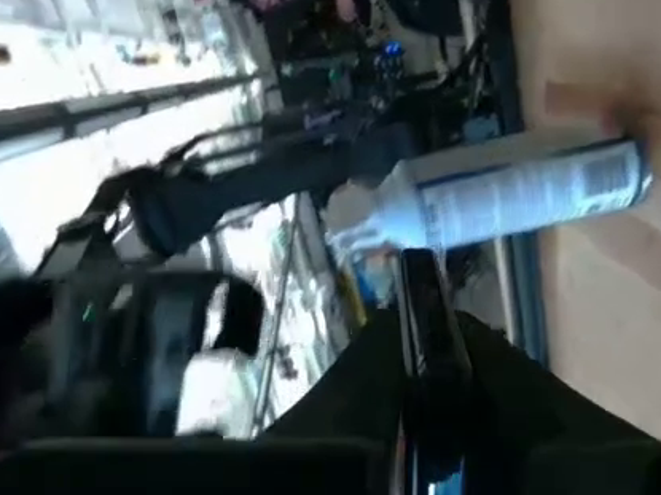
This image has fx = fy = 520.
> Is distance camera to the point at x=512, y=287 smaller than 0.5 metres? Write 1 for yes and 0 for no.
0
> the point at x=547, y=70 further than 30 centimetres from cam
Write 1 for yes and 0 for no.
1
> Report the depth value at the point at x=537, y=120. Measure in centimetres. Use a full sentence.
From where the picture was taken, the point at x=537, y=120 is about 49.9 centimetres away.
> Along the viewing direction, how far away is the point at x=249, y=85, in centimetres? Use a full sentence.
Relative to the camera, the point at x=249, y=85 sits at a depth of 494.3 centimetres.
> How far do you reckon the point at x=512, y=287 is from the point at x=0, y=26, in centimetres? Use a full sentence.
Going straight from the point at x=512, y=287 to the point at x=0, y=26 covers 452.0 centimetres.
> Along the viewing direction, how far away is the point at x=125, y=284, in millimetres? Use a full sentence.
Looking through the camera, the point at x=125, y=284 is about 151 millimetres away.
